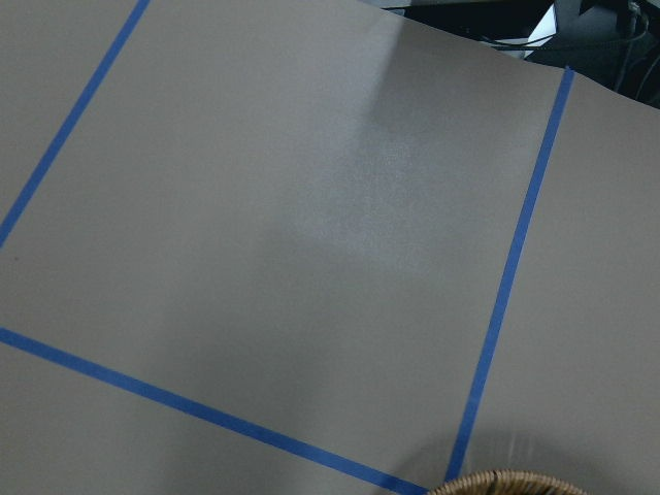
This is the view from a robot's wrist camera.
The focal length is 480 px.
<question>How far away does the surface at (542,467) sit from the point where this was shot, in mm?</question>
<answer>365</answer>
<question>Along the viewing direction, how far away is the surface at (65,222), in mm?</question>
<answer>386</answer>
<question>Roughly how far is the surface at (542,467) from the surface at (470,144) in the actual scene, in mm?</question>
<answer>273</answer>
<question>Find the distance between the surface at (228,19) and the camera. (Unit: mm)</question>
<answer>447</answer>
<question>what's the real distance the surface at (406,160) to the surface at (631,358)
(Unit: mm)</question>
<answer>250</answer>
